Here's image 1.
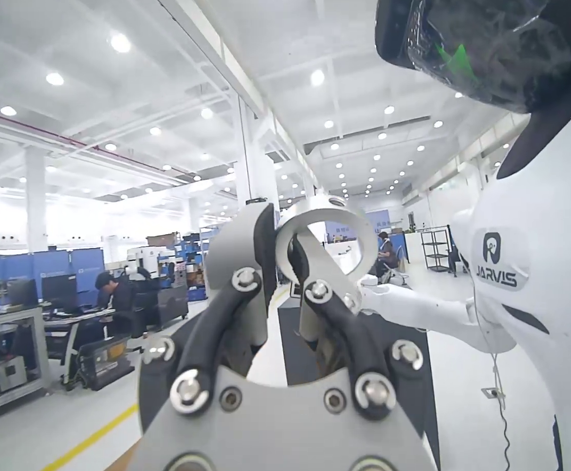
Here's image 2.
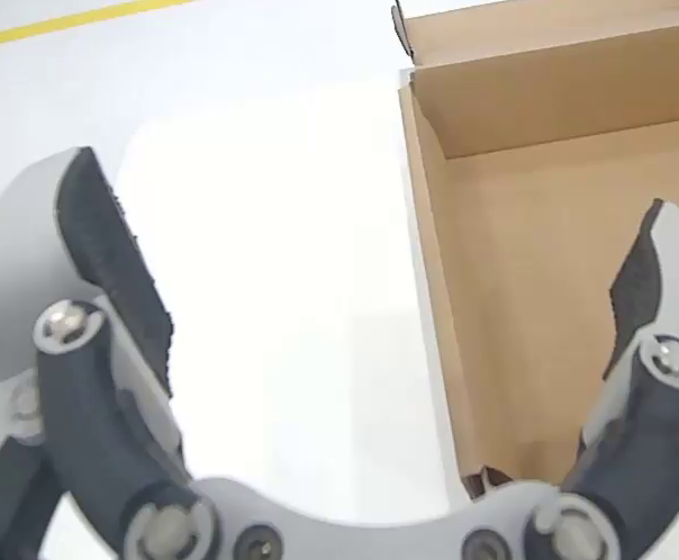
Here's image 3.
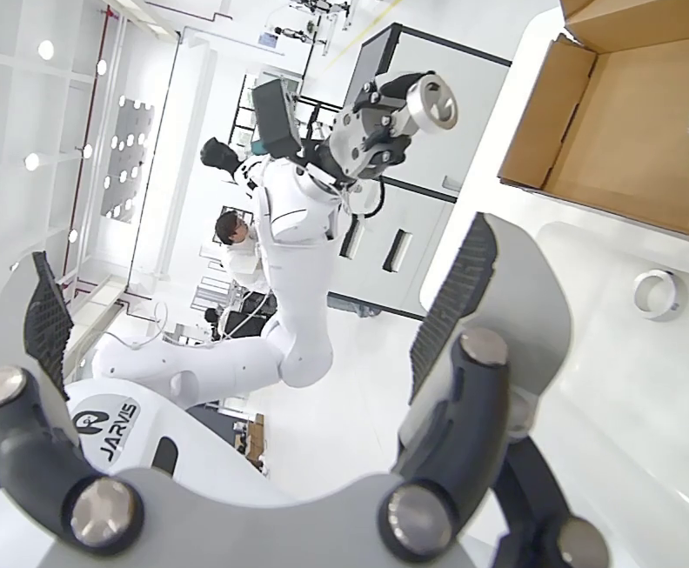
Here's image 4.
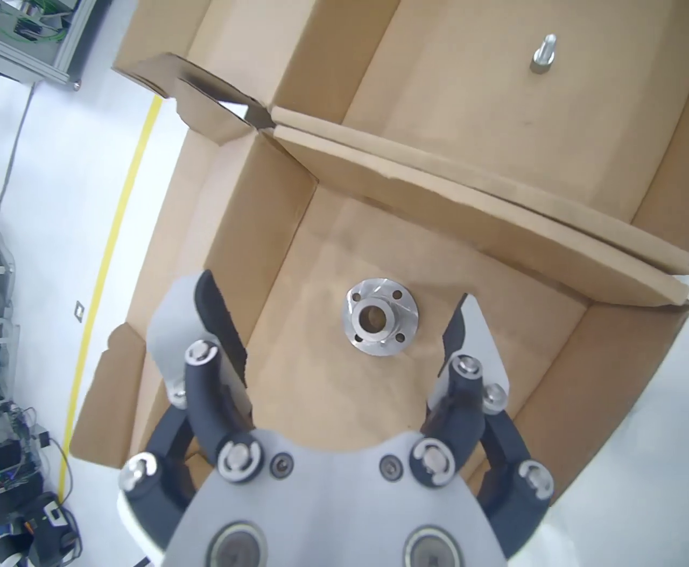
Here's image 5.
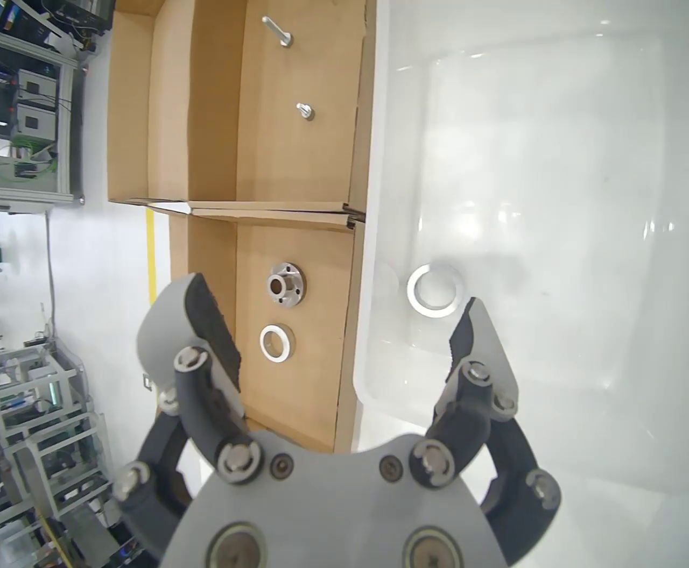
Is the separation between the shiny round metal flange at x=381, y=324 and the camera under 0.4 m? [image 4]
Yes.
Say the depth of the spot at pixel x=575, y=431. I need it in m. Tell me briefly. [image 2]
0.25 m from the camera.
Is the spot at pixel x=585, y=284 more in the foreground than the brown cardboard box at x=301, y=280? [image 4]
Yes.
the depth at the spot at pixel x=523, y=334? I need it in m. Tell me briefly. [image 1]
Somewhere near 0.25 m.
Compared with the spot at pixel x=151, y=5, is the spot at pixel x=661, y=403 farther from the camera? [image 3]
No.
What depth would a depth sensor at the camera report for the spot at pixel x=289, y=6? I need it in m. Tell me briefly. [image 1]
Close to 3.05 m.
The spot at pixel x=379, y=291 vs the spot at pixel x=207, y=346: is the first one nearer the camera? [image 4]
No.
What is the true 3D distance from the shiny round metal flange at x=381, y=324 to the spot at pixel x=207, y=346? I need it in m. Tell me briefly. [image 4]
Roughly 0.13 m.
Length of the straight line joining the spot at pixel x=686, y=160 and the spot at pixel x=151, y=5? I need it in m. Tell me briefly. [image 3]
Roughly 6.85 m.
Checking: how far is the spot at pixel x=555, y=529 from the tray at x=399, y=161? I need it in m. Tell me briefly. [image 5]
That's roughly 0.38 m.
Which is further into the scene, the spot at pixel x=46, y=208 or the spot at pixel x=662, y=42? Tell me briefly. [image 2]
The spot at pixel x=662, y=42.
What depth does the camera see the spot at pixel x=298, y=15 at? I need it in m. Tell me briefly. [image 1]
Around 3.18 m.
